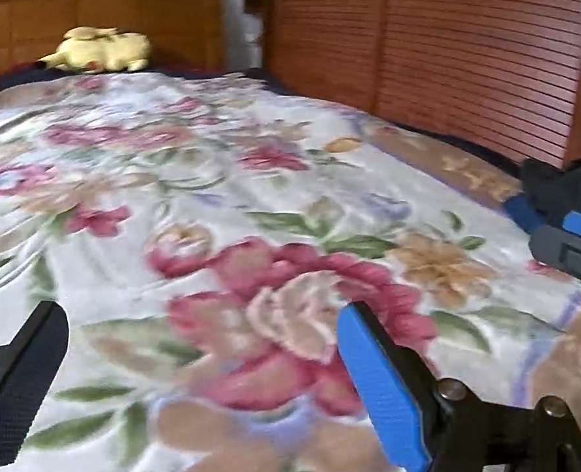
Query: The point at 274,133 further away than the point at 172,461?
Result: yes
Query: How far are the point at 274,133 and the point at 212,399 from each other in centimetres?
Result: 74.5 cm
Query: Tell me which of the point at 185,32 and the point at 206,326 is more distant from the lens.
Result: the point at 185,32
Query: Is the point at 212,399 nearer to the camera than the point at 98,177, or the other way round?
Result: the point at 212,399
Query: I'd like to know the distance between the point at 206,326 and the point at 98,177. (Unit: centimetres)
Result: 40.0 cm
Query: is the point at 107,363 further away than 50 cm from cam
Result: no
Query: Report the point-to-point distance between the point at 172,461 and the point at 185,32. (Unit: centimetres)
Result: 190.8 cm
